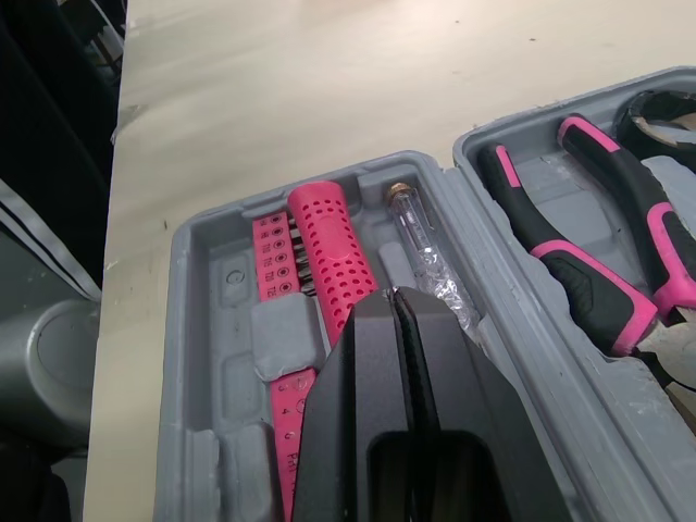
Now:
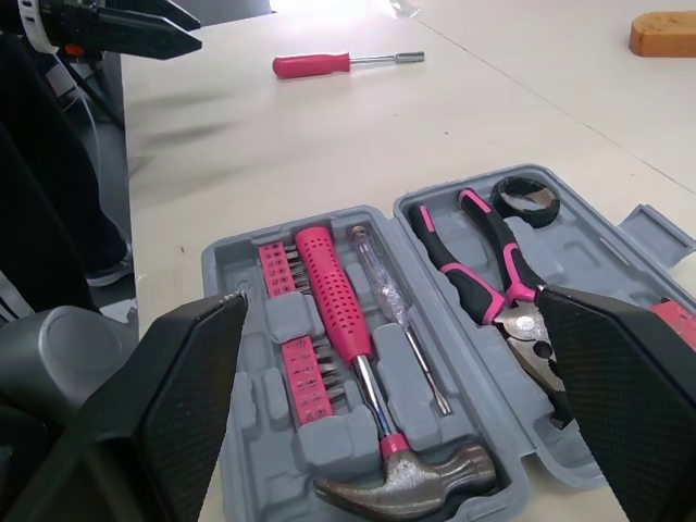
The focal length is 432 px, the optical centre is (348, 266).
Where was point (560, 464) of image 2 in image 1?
out of view
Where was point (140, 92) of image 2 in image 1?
[146, 26]
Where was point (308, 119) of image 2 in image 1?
[338, 39]
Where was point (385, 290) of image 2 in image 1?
[439, 289]
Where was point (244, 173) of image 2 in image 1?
[251, 117]
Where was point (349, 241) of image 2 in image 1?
[386, 208]
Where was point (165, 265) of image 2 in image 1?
[141, 249]
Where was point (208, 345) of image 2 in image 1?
on the gripper
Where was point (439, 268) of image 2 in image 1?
[531, 249]
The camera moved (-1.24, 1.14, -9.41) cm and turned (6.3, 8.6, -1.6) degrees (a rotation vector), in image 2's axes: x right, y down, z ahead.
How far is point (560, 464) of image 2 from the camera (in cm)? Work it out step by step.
Same point in image 1: out of view, so can't triangulate
Depth by eye ≈ 18.0 cm
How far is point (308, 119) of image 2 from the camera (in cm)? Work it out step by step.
Same point in image 1: (338, 39)
Lens distortion: small
With the camera's turn undone = (338, 39) rotated by (-6.3, -8.6, 1.6) degrees = (280, 93)
Shift in x = 280 - 308 = -28 px
Pixels from centre = 280 - 348 = -68 px
Depth = (focal length × move right - pixels from centre × move ahead) / shift = (432 × (-1.24) - (-68) × (-9.41)) / (-28) = (-535.68 - 639.88) / (-28) = -1175.56 / (-28) = 42.0 cm
